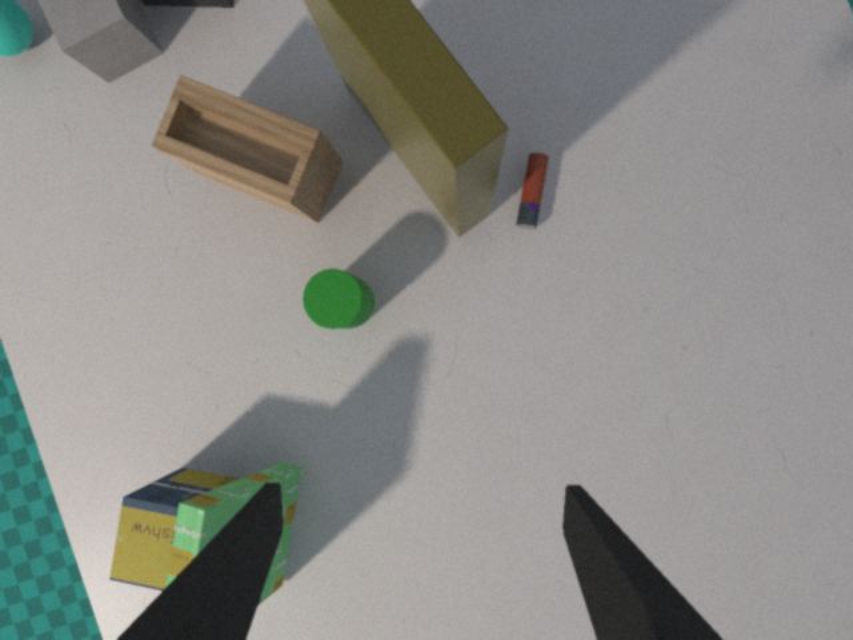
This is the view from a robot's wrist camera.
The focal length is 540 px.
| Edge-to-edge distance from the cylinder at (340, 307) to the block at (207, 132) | 42 millimetres |
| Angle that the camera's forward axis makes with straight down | 4 deg |
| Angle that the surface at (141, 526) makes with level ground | 0 deg |
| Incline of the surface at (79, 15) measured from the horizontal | 0 deg |
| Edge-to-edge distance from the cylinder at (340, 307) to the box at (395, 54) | 71 millimetres |
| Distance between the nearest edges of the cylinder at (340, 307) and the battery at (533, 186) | 111 millimetres |
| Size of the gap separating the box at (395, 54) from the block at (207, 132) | 33 millimetres |
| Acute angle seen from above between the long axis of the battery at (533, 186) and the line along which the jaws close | 80 deg |
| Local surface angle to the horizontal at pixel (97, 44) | 90 deg |
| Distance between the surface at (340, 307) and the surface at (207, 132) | 143 millimetres |
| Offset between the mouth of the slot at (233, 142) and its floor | 16 millimetres |
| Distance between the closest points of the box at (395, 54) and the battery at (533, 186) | 19 millimetres |
